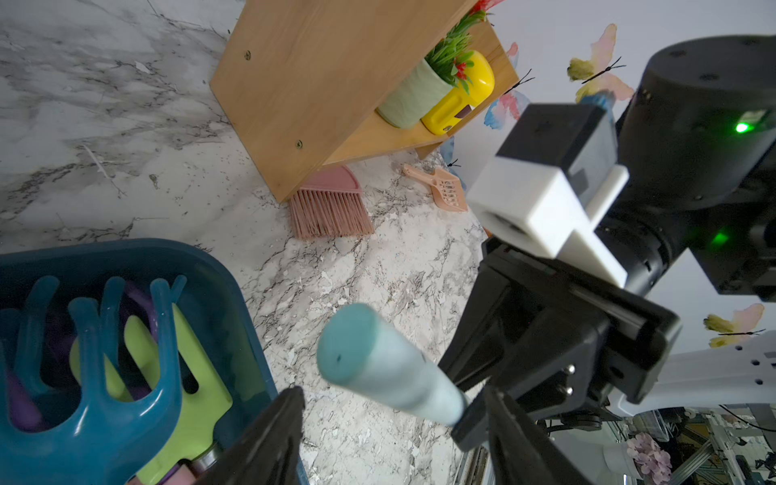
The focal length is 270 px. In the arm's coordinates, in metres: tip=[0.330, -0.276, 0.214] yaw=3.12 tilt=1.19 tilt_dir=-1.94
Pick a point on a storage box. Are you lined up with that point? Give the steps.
Storage box: at (125, 247)
Spot straight below the gripper: (232, 425)
Error right in the image ~ -0.104 m
Error up in the image ~ 0.081 m
Image right, in the arm's axes = (cos(yaw), sin(yaw)) = (cos(3.12), sin(3.12)) = (-1.000, 0.022)
Image up, in the arm's axes = (-sin(yaw), cos(yaw)) = (-0.022, -1.000)
Move = error right * image right + error up * image up = -0.104 * (-1.000, 0.022) + 0.081 * (-0.022, -1.000) = (0.102, -0.083) m
Target = tip + move = (0.330, -0.276) + (0.102, -0.083) = (0.432, -0.359) m
Length of the move = sqrt(0.102**2 + (-0.083)**2) = 0.132 m
Lined up (within 0.02 m)? 0.132 >= 0.02, so no
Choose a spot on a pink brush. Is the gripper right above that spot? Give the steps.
Pink brush: at (330, 205)
Spot straight below the gripper: (232, 425)
Error right in the image ~ 0.043 m
Error up in the image ~ 0.234 m
Image right, in the arm's axes = (cos(yaw), sin(yaw)) = (cos(3.12), sin(3.12)) = (-1.000, 0.022)
Image up, in the arm's axes = (-sin(yaw), cos(yaw)) = (-0.022, -1.000)
Move = error right * image right + error up * image up = 0.043 * (-1.000, 0.022) + 0.234 * (-0.022, -1.000) = (-0.048, -0.233) m
Target = tip + move = (0.330, -0.276) + (-0.048, -0.233) = (0.282, -0.509) m
Length of the move = sqrt((-0.048)**2 + (-0.233)**2) = 0.238 m
Lined up (within 0.02 m)? 0.238 >= 0.02, so no
